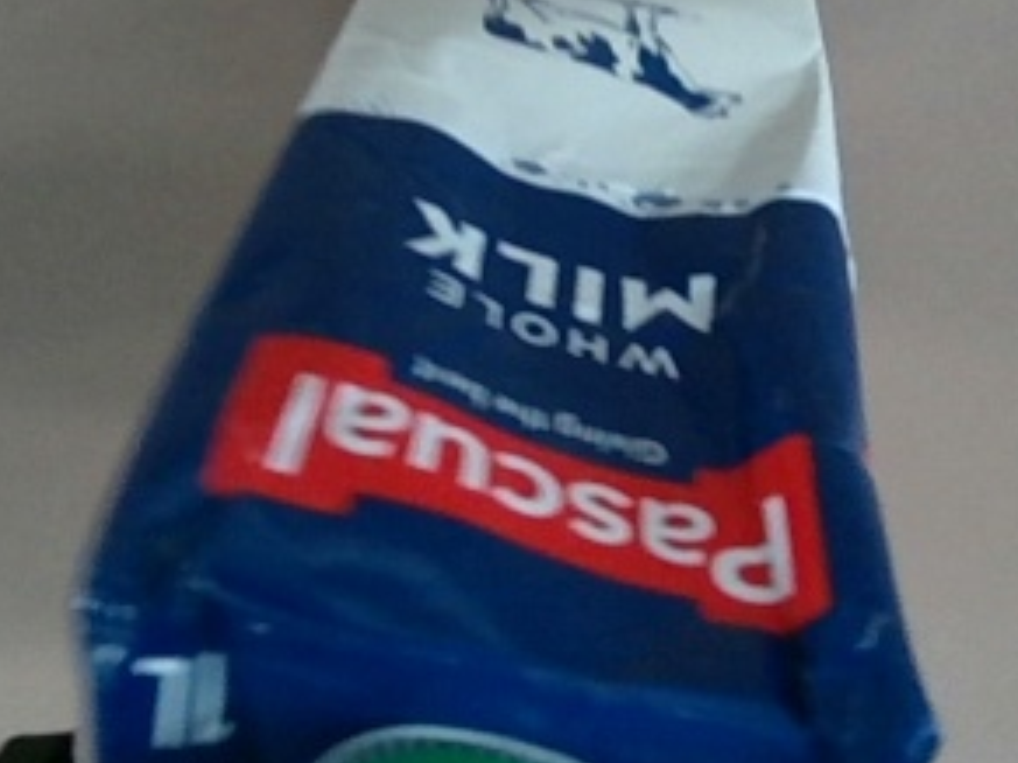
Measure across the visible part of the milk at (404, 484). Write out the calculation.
Actual span ~ 7.1 cm
Edges: (120, 484), (872, 484)
Span in the image = 872 - 120 = 752 px
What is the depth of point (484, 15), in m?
0.205
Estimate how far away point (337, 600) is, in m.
0.108
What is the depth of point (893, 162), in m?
0.291
